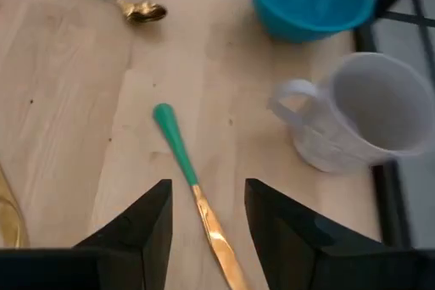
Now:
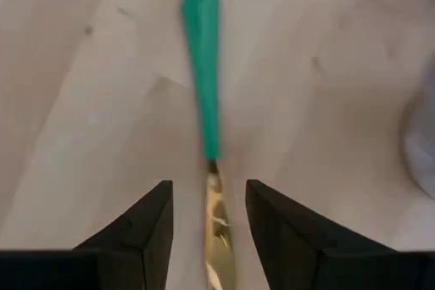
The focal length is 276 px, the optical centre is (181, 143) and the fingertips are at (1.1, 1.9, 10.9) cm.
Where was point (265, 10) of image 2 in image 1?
[196, 104]
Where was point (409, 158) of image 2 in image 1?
[302, 154]
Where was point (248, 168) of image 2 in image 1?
[218, 183]
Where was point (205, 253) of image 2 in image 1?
[212, 248]
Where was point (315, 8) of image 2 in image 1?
[219, 97]
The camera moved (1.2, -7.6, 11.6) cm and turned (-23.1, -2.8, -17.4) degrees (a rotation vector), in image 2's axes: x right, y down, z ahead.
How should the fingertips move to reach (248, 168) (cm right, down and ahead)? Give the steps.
Same point in image 1: (218, 183)
Lens distortion: small
With the camera's turn undone = (218, 183) rotated by (23.1, 2.8, 17.4) degrees = (236, 83)
Shift in y = 83 - 168 = -85 px
Pixels from centre = 83 - 143 = -60 px
Depth = (focal length * move down - pixels from centre * move ahead) / shift = (276 * (-7.6) - (-60) * 11.6) / (-85) = (-2097.6 - (-696)) / (-85) = -1401.6 / (-85) = 16.5 cm
Right of the camera = (x - centre x) * depth / focal length = (248 - 181) * 16.5 / 276 = 4.0 cm
Down from the camera = (y - centre y) * depth / focal length = (168 - 143) * 16.5 / 276 = 1.5 cm
Offset = (right, down, depth) - fingertips = (4.0, 1.5, 16.5) - (1.1, 1.9, 10.9) = (2.9, -0.4, 5.6) cm
Would closing now pinch that exact spot? no
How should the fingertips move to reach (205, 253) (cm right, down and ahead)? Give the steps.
Same point in image 1: (212, 248)
Lens distortion: small
With the camera's turn undone = (212, 248) rotated by (23.1, 2.8, 17.4) degrees = (209, 140)
Shift in y = 140 - 253 = -113 px
Pixels from centre = 140 - 143 = -3 px
Depth = (focal length * move down - pixels from centre * move ahead) / shift = (276 * (-7.6) - (-3) * 11.6) / (-113) = (-2097.6 - (-34.8)) / (-113) = -2062.8 / (-113) = 18.3 cm
Right of the camera = (x - centre x) * depth / focal length = (205 - 181) * 18.3 / 276 = 1.6 cm
Down from the camera = (y - centre y) * depth / focal length = (253 - 143) * 18.3 / 276 = 7.3 cm
Offset = (right, down, depth) - fingertips = (1.6, 7.3, 18.3) - (1.1, 1.9, 10.9) = (0.5, 5.4, 7.4) cm
Would closing now pinch that exact spot? no
